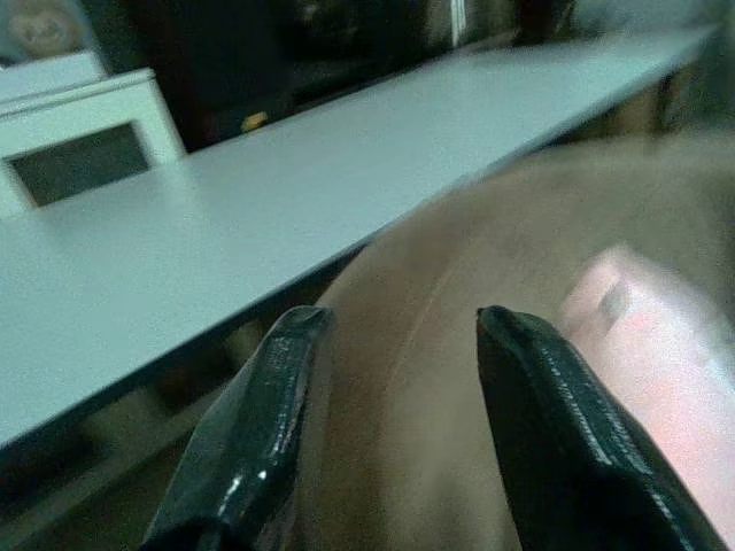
Check the photo: how much farther is point (107, 149) than point (543, 398)? Use a full sentence.
Answer: Behind point (543, 398), at a greater camera distance, sits point (107, 149), by 0.783 meters.
Check the photo: how much farther is point (21, 35) than point (555, 395)? Use a full sentence.
Answer: Behind point (555, 395), at a greater camera distance, sits point (21, 35), by 0.893 meters.
Check the photo: how much farther is point (148, 74) than point (292, 321)? Use a full sentence.
Answer: Behind point (292, 321), at a greater camera distance, sits point (148, 74), by 0.788 meters.
Say the depth of point (68, 85). Use a full sentence.
Answer: Judging by eye, point (68, 85) is 0.874 meters from the camera.
I'm wondering how far point (292, 321) is from point (21, 35). Use a full sentence.
Answer: Measured in 3D, the distance from point (21, 35) to point (292, 321) is 1.236 meters.
how far is point (555, 395) from point (68, 85) in real life
Use a full sentence.
Answer: Measured in 3D, the distance from point (68, 85) to point (555, 395) is 1.071 meters.
How much distance lies between point (107, 149) and point (148, 74), point to point? Use a full sentence.
Answer: The straight-line distance between point (107, 149) and point (148, 74) is 0.162 meters.
